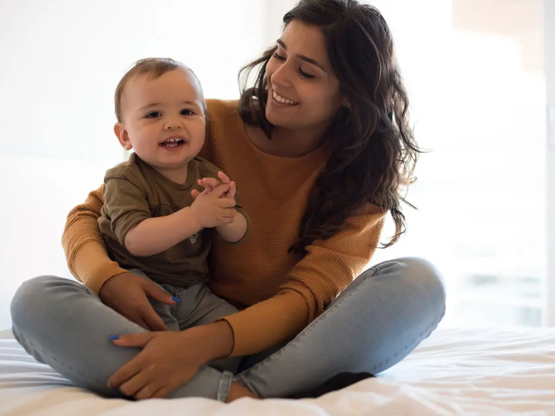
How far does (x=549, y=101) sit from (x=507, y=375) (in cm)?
192

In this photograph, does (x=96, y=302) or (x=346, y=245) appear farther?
(x=346, y=245)

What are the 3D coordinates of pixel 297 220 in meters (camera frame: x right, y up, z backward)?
(0.05, -0.03, -1.40)

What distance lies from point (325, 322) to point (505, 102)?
2.16m

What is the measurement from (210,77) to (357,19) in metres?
1.84

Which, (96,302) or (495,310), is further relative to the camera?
(495,310)

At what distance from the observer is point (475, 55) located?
2.99m

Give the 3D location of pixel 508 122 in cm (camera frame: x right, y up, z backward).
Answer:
(107, 40, -287)

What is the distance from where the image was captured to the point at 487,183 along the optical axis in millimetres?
2944

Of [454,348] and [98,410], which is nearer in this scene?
[98,410]

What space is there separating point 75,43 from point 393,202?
1.40 metres

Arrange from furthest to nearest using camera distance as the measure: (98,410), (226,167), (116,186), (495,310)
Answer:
1. (495,310)
2. (226,167)
3. (116,186)
4. (98,410)

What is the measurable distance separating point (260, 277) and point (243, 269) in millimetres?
42

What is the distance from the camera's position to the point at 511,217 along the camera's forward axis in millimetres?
2842

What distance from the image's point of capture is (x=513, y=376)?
1.14 meters

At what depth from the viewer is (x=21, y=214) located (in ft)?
6.65

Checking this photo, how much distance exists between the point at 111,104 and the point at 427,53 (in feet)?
5.28

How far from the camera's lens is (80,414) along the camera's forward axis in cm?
86

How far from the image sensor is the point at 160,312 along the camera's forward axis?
1.14m

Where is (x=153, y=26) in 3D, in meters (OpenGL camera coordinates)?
(-0.53, 0.78, -2.70)

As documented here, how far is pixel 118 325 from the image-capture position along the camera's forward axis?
38.9 inches

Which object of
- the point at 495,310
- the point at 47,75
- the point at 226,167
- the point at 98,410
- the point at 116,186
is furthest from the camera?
the point at 495,310

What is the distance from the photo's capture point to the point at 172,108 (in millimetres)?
1184
